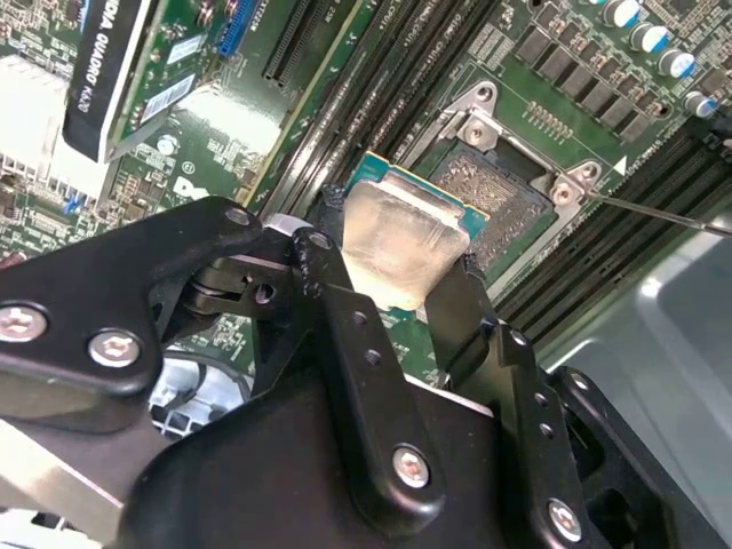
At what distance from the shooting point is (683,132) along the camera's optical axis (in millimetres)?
170

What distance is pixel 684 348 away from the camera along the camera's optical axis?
0.605 ft

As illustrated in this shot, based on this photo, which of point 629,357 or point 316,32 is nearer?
point 316,32

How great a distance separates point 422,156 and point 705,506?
15.9 cm

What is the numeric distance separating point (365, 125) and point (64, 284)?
0.13 meters

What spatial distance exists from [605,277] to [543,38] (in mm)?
113

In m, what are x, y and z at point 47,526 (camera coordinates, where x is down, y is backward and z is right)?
(0.119, -0.211, -0.148)

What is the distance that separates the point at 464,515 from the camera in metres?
0.07

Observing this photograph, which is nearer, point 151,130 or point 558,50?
point 151,130

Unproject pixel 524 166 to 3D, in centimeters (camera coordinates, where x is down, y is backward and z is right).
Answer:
(-4.2, -18.1, 6.4)

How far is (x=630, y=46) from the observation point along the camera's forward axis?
15.5 cm

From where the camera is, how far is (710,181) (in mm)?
181

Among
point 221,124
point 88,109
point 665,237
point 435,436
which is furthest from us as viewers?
point 665,237

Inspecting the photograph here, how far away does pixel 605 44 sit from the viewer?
0.16 m

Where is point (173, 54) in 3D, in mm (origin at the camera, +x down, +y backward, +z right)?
(-53, -110, -47)

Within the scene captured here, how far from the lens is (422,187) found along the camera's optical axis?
13.7 centimetres

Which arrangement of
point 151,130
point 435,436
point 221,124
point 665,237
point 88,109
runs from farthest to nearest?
point 665,237 > point 221,124 > point 151,130 > point 88,109 > point 435,436

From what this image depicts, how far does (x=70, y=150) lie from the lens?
0.17 meters

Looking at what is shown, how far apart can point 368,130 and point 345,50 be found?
3.2cm

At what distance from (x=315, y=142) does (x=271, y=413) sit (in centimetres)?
13.1

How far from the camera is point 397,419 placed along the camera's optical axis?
69 millimetres

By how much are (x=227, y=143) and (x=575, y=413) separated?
153 mm

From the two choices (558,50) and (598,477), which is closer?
(598,477)
